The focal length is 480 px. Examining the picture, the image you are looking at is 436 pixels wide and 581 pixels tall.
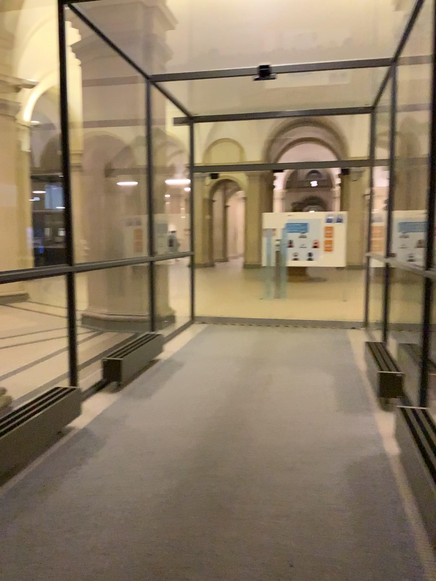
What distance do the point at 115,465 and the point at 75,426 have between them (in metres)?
0.71

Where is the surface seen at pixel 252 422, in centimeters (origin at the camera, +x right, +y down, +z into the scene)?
(26, 102, 359)

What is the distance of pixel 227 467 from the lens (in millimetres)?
2885

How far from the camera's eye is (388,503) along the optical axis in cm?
249

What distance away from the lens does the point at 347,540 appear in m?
2.20

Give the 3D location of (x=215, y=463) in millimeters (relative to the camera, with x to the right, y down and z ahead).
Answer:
(-8, 1087, 2943)

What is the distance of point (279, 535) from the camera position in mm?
2234

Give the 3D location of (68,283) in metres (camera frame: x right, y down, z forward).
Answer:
(-1.17, 0.00, 3.82)

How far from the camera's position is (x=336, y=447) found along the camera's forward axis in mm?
3156

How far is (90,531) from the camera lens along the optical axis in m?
2.28

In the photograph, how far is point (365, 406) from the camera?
3.85 meters

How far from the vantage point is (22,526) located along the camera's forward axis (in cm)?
230

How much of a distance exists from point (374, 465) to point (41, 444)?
2057mm

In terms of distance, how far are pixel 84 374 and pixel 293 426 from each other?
7.07ft

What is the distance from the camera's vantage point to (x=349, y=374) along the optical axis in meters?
4.68

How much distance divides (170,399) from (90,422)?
754 mm
